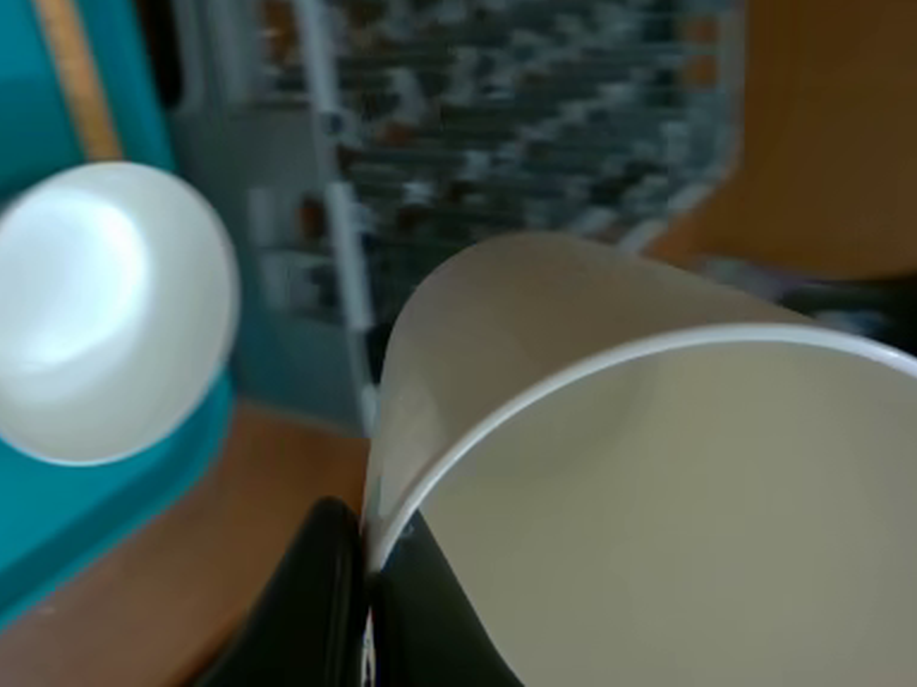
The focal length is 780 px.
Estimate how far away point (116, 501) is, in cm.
37.0
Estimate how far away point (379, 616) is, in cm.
7.0
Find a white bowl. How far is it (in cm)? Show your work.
Pixel: (99, 278)
Edge pixels: (95, 166), (95, 463)
Span in pixels = 463 − 166 = 297 px
True span ≈ 11.9 cm
Depth = focal length × true span ÷ span in pixels = 780 × 11.9 ÷ 297 = 31.3 cm
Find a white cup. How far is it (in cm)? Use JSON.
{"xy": [736, 508], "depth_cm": 13.1}
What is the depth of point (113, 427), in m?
0.329
